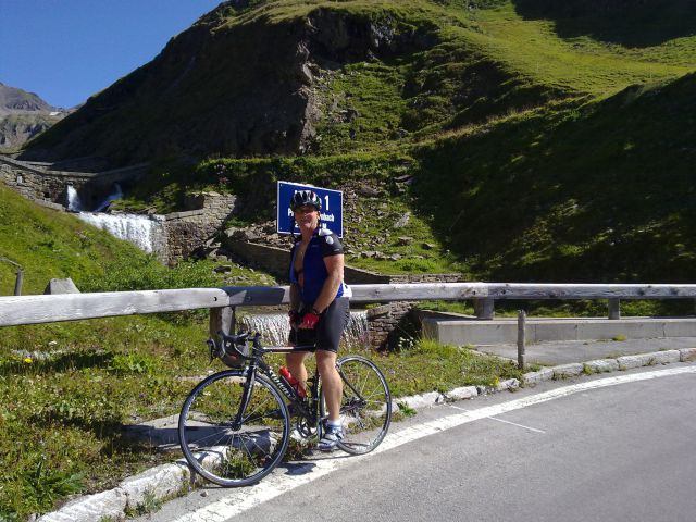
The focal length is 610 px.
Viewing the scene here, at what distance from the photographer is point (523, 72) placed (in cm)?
3841

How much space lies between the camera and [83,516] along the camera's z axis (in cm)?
349

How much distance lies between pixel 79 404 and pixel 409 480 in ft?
9.25

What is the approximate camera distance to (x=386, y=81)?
46812 millimetres

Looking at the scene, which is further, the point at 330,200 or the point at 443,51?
the point at 443,51

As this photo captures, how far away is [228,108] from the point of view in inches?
1860

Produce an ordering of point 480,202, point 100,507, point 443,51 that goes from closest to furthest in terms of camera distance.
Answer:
point 100,507 < point 480,202 < point 443,51

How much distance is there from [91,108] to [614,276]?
69.5 metres

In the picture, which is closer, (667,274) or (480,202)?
(667,274)

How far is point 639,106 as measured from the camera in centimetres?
2639

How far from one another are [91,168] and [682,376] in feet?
156

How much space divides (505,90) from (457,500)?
36.3 metres

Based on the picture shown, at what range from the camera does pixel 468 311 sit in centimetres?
1709

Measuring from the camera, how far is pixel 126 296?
18.5 feet

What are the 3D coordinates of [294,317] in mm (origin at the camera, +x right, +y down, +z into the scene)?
(-436, 454, 4934)

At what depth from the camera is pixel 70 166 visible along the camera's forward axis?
4678 cm

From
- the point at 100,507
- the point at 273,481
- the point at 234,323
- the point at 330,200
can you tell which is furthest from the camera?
the point at 330,200

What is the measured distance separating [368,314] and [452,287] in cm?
709

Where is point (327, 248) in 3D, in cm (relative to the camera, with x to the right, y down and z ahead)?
(-16, -10, 470)

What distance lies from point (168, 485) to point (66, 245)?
1898cm

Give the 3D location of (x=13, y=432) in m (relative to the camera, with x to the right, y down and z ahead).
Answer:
(-2.41, 1.23, 4.39)

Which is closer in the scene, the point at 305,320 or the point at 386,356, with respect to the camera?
the point at 305,320

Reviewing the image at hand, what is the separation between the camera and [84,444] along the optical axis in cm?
434
